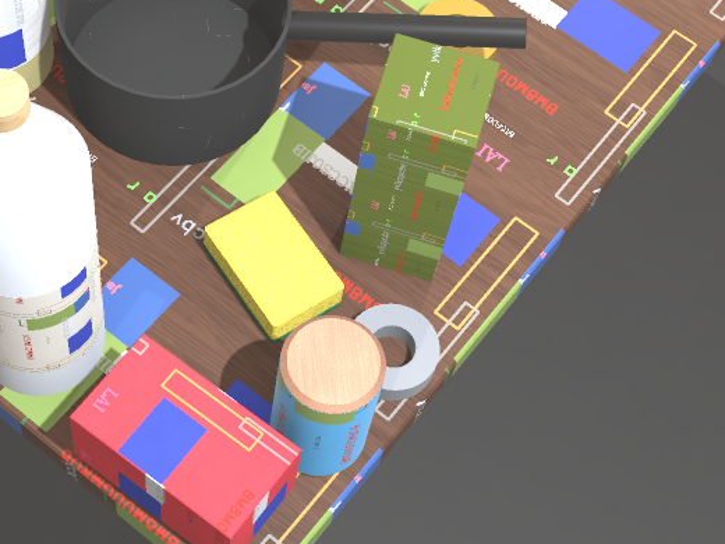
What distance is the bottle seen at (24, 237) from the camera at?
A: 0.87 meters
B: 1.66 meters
A

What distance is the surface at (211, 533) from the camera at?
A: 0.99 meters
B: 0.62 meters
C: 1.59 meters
A

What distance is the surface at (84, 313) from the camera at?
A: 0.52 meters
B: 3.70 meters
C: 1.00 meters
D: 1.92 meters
C

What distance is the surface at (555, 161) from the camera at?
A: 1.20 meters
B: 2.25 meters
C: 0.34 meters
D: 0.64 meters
A

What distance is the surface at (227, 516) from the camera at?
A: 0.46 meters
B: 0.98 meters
B

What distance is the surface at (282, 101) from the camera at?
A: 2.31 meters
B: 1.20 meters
B

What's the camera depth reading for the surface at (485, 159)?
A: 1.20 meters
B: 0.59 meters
A

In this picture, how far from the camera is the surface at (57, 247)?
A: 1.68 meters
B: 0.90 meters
B

